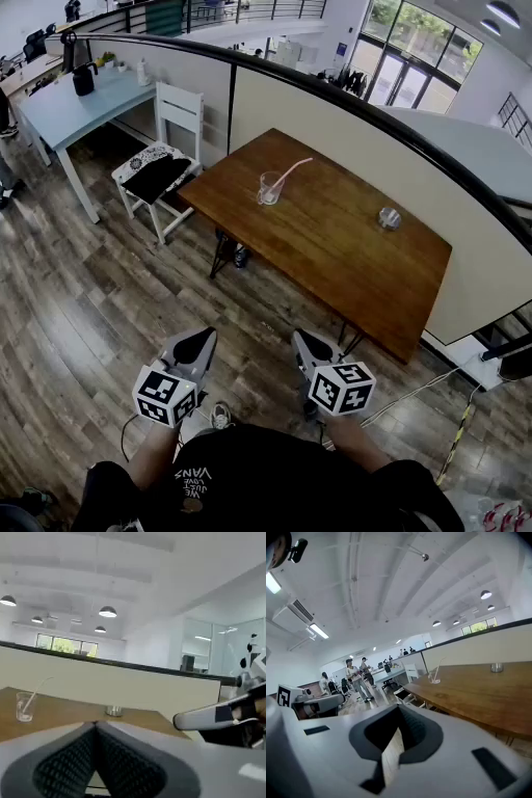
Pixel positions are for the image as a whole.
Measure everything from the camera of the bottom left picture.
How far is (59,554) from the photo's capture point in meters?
3.349

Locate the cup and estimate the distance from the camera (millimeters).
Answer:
(23, 709), 528 millimeters

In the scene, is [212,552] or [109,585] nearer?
[212,552]

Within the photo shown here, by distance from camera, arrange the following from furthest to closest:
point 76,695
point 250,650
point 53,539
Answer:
point 250,650, point 53,539, point 76,695

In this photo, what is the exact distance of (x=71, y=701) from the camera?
951mm

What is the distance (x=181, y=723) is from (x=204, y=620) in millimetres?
4953

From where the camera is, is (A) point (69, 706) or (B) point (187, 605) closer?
(A) point (69, 706)

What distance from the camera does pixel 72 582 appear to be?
14.951ft

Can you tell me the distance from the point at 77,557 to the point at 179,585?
2.641 meters

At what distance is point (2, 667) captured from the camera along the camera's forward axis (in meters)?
0.857

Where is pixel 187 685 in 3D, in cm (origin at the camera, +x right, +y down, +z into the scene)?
(39.1, 14.9, 121.0)

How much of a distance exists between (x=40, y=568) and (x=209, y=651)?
5377 mm

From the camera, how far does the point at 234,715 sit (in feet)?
0.644

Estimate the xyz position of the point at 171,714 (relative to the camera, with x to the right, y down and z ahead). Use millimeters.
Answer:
(279, 354, 1186)

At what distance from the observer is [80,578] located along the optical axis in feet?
14.217

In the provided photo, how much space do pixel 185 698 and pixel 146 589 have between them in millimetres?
4541

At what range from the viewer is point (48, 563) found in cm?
353.4

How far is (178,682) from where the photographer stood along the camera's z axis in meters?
1.188
